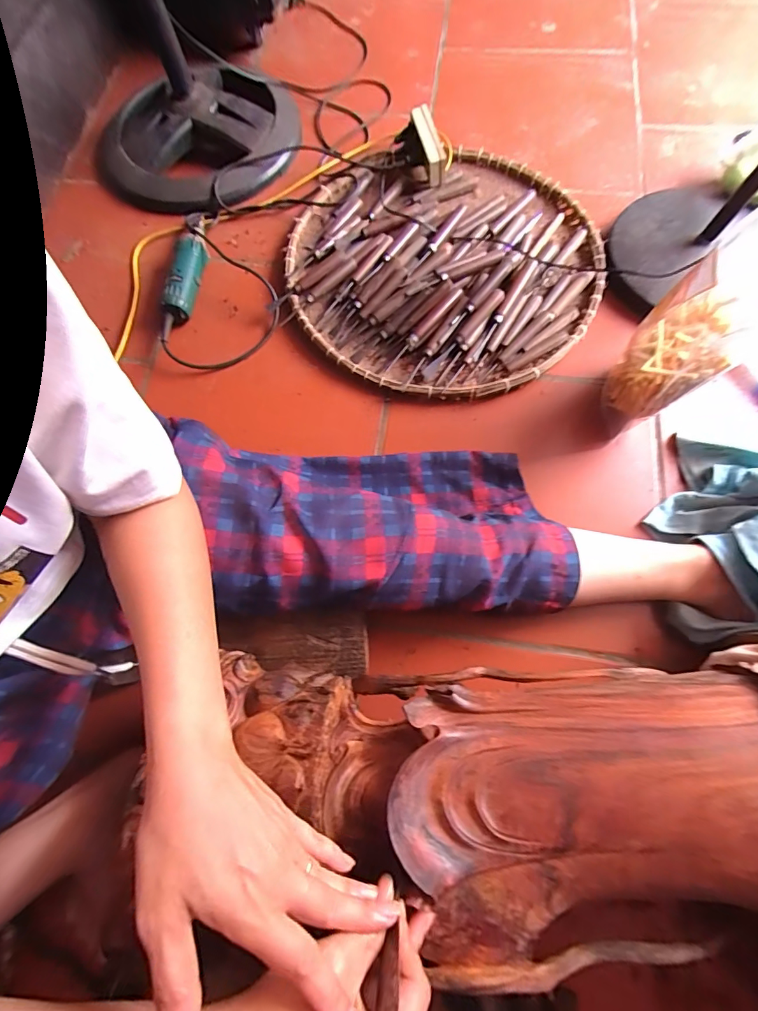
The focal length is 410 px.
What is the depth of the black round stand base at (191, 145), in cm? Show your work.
Edge pixels: (97, 143), (300, 141)
Physical span ≈ 40.2 cm
Span in pixels = √((300 − 97)² + (143 − 141)²) = 203 px
Depth = focal length × physical span / span in pixels = 410 × 40.2 / 203 = 81.2 cm
